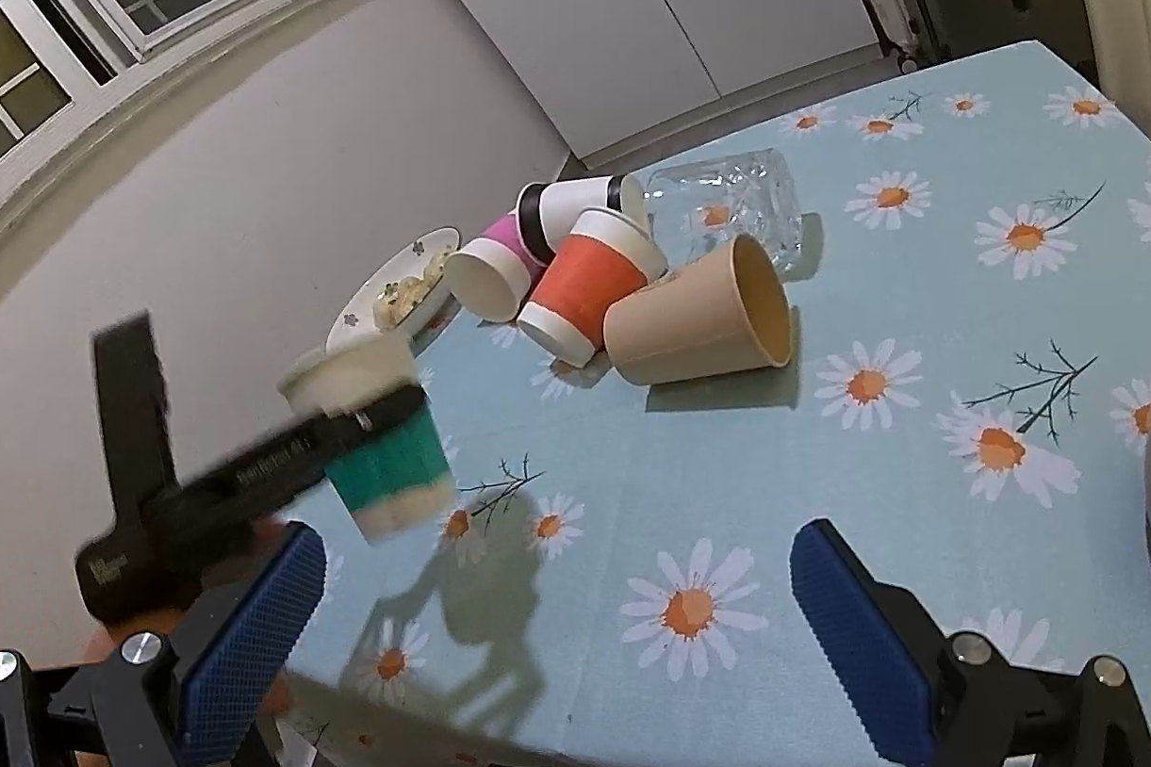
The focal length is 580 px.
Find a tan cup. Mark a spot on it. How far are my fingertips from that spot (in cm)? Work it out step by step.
Where the fingertips would meet: at (558, 529), depth ≈ 12.9 cm
Tan cup: at (703, 319), depth ≈ 26.7 cm
Forward = object depth − fingertip depth = 26.7 − 12.9 = 13.8 cm
Right of the fingertips ≈ 7.0 cm
Down from the fingertips ≈ -6.0 cm
Straight-line distance = √(forward² + right² + down²) = √(13.8² + 7.0² + (-6.0)²) = 16.6 cm
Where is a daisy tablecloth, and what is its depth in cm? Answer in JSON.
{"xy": [892, 498], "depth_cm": 20.3}
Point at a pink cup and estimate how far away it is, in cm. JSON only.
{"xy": [491, 272], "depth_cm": 45.6}
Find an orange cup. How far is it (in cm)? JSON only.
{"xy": [590, 291], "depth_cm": 35.9}
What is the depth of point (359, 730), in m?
0.318
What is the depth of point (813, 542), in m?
0.101
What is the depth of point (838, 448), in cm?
23.5
